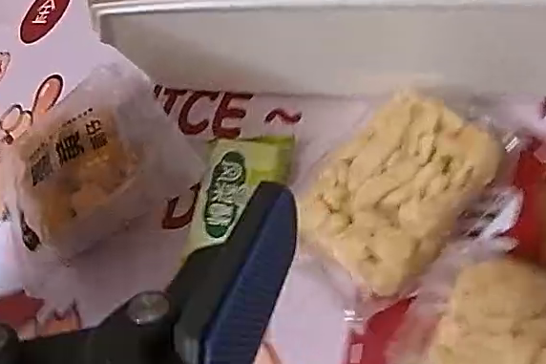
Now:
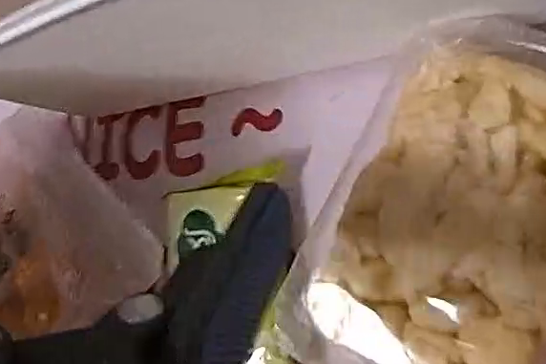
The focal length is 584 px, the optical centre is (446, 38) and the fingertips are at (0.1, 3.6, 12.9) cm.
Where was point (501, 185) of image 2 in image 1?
[419, 162]
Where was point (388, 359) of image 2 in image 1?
[330, 244]
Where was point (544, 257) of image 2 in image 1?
[431, 204]
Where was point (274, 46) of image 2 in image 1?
[308, 68]
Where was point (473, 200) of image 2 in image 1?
[403, 166]
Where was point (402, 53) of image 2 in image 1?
[384, 95]
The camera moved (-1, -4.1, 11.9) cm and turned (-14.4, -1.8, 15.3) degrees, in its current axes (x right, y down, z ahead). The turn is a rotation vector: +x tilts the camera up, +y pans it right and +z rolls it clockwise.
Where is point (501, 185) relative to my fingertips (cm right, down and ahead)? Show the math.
Match in image 1: (419, 162)
Lens distortion: small
Corrected for the turn = (419, 162) rotated by (14.4, 1.8, -15.3) degrees = (451, 15)
Shift in y = 15 - 185 = -170 px
Pixels from centre = 15 - 38 = -23 px
Depth = (focal length × move down - pixels from centre × move ahead) / shift = (584 × (-4.1) - (-23) × 11.9) / (-170) = (-2394.4 - (-273.7)) / (-170) = -2120.7 / (-170) = 12.5 cm
Right of the camera = (x - centre x) × depth / focal length = (501 - 446) × 12.5 / 584 = 1.2 cm
Down from the camera = (y - centre y) × depth / focal length = (185 - 38) × 12.5 / 584 = 3.1 cm
From the fingertips = (right, down, depth) - fingertips = (1.2, 3.1, 12.5) - (0.1, 3.6, 12.9) = (1.1, -0.5, -0.4) cm
Would closing now pinch that exact spot? yes
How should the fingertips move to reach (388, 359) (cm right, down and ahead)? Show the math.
Match in image 1: (330, 244)
Lens distortion: noticeable, but triangulation still works here
Corrected for the turn = (330, 244) rotated by (14.4, 1.8, -15.3) degrees = (391, 109)
Shift in y = 109 - 359 = -250 px
Pixels from centre = 109 - 38 = 71 px
Depth = (focal length × move down - pixels from centre × move ahead) / shift = (584 × (-4.1) - 71 × 11.9) / (-250) = (-2394.4 - 844.9) / (-250) = -3239.3 / (-250) = 13.0 cm
Right of the camera ≈ -1.4 cm
Down from the camera ≈ 8.0 cm
From the fingertips = (right, down, depth) - fingertips = (-1.4, 8.0, 13.0) - (0.1, 3.6, 12.9) = (-1.5, 4.4, 0.1) cm
Would closing now pinch that exact spot? no
